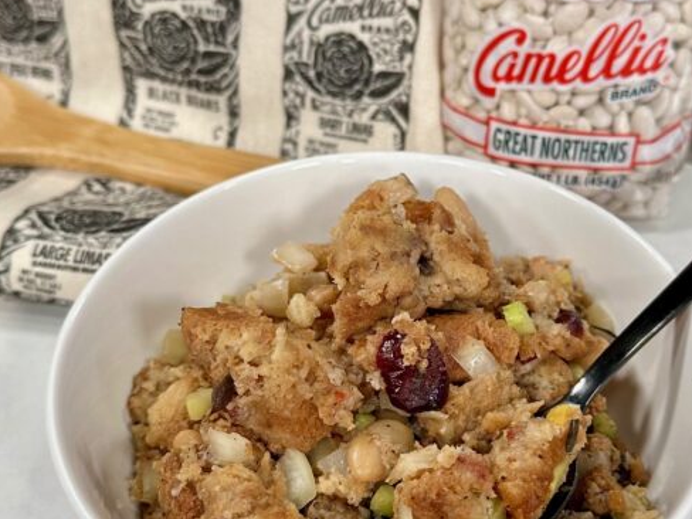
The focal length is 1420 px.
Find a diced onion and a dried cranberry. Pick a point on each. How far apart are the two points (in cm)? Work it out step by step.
Diced onion: at (298, 477), depth ≈ 32.3 cm
Dried cranberry: at (411, 377), depth ≈ 33.0 cm
Offset across the image ≈ 3.4 cm
Depth offset = 33.0 - 32.3 = 0.7 cm
Distance = √(offset across the image² + depth offset²) = √(3.4² + 0.7²) = 3.5 cm
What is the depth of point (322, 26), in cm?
43.5
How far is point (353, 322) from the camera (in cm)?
34.1
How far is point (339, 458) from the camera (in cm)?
32.8
